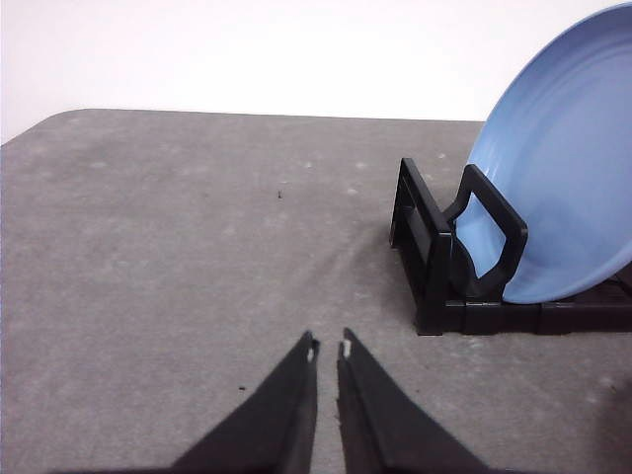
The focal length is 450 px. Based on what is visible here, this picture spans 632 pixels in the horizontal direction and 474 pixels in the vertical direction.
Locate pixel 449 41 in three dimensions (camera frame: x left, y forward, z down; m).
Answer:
(-0.183, 0.683, -0.294)

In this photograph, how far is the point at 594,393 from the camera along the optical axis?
265 millimetres

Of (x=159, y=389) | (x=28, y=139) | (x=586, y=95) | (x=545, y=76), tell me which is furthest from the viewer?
(x=28, y=139)

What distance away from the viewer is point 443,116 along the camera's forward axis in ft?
2.429

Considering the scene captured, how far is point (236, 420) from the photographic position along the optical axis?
0.265 ft

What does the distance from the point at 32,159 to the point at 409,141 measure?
47.8cm

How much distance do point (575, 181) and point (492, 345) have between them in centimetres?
12.6

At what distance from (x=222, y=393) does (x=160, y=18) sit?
0.604m

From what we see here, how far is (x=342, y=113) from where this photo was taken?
73.4cm

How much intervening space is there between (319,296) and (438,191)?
0.232 metres

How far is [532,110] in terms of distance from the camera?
0.366 metres

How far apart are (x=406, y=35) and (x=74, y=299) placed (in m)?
0.580

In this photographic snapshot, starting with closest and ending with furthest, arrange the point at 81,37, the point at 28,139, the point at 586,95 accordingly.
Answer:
the point at 586,95 < the point at 28,139 < the point at 81,37

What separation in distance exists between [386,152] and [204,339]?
1.268 feet

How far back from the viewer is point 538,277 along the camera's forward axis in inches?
12.02

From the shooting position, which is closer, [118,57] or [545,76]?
[545,76]

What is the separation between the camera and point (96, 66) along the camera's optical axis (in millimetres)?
691

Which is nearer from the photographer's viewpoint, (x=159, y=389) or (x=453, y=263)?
(x=159, y=389)

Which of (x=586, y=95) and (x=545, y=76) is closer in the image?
(x=586, y=95)

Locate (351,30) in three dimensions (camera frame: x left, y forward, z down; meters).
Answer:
(-0.033, 0.672, -0.308)

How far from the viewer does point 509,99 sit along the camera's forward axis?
37.6cm

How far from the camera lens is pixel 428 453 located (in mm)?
72

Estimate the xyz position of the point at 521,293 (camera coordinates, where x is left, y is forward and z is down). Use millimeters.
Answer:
(-126, 295, 38)
